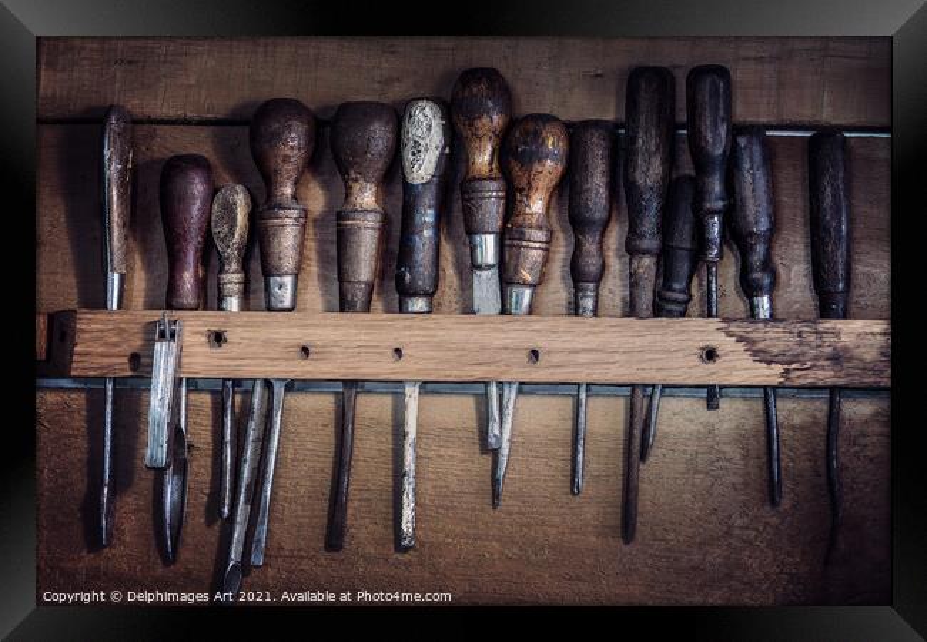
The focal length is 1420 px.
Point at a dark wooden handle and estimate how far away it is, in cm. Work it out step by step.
Pixel: (361, 196)
Opposite edges: (355, 311), (365, 103)
Span in the image = √((365 - 355)² + (311 - 103)²) = 208 px
Actual span ≈ 11.9 cm
Depth = focal length · actual span / span in the image = 1420 · 11.9 / 208 = 81.2 cm
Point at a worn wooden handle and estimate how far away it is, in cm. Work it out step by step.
Pixel: (422, 201)
Opposite edges: (414, 310), (428, 99)
Span in the image = √((428 - 414)² + (310 - 99)²) = 211 px
Actual span ≈ 12.0 cm
Depth = focal length · actual span / span in the image = 1420 · 12.0 / 211 = 80.8 cm
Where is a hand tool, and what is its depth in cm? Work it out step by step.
Pixel: (643, 234)
Opposite edges: (626, 542), (652, 67)
Span in the image = √((652 - 626)² + (542 - 67)²) = 476 px
Actual span ≈ 27.0 cm
Depth = focal length · actual span / span in the image = 1420 · 27.0 / 476 = 80.5 cm
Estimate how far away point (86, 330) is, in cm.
79.9
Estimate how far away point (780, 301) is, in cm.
82.4
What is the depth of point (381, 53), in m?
0.836
